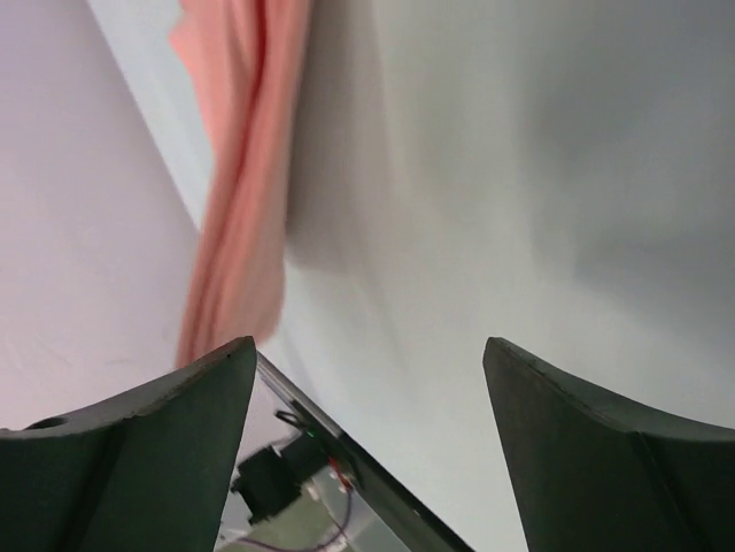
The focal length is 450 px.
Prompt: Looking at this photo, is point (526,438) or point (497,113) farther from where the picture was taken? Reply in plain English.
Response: It's point (497,113).

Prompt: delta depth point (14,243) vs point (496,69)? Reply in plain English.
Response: 53.5 cm farther.

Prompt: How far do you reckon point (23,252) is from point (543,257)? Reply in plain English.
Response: About 79.9 cm.

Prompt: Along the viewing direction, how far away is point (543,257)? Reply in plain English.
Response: 17.2 cm or so.

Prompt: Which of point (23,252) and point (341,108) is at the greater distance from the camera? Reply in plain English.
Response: The farther one is point (23,252).

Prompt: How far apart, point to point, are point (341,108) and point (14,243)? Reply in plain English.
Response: Looks like 70.2 cm.

